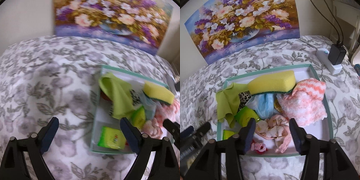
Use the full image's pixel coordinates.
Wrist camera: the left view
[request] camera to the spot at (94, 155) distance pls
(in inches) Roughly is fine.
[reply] approx. 6 inches
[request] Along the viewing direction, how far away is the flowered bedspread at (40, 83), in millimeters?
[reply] approx. 239 millimeters
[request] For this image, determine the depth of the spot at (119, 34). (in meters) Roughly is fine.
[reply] approx. 0.35 meters
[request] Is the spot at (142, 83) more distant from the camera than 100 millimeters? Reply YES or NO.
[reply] YES
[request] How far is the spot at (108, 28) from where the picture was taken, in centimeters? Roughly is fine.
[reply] approx. 33 centimeters
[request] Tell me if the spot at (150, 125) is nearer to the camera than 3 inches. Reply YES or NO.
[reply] NO
